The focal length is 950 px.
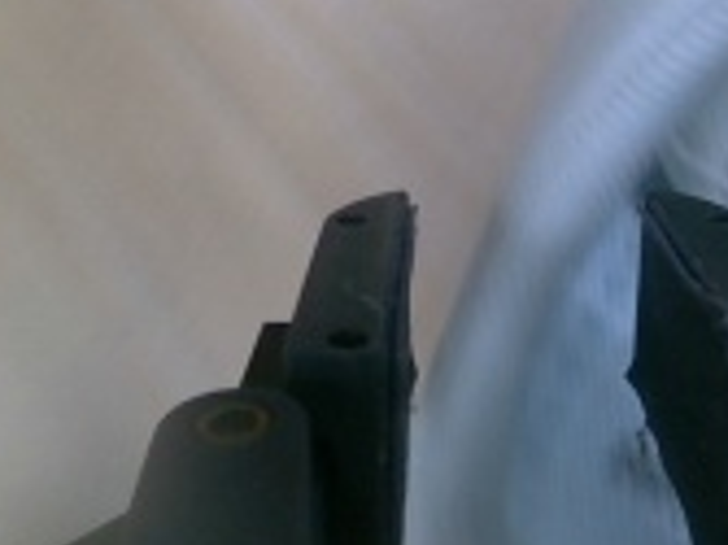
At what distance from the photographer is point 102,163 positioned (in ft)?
0.669

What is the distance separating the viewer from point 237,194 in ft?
0.654

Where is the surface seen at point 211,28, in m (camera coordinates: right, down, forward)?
(-0.032, -0.052, 0.201)

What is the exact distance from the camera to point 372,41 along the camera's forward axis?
0.642 ft

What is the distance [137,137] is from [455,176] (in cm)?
6.8

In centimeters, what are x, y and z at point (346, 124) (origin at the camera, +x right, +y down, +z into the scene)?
(-0.3, -3.1, 19.6)

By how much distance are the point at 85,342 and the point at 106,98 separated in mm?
51

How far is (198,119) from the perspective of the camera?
201 mm

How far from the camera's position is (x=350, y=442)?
80mm

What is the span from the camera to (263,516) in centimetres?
6.5

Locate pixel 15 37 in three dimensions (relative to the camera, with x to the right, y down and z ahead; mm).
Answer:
(-74, -51, 207)

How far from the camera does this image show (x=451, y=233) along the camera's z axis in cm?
19.2

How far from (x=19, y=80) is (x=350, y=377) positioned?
155 mm

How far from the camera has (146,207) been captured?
0.663 feet

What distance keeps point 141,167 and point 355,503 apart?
0.137 meters

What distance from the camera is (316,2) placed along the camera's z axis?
7.78 inches
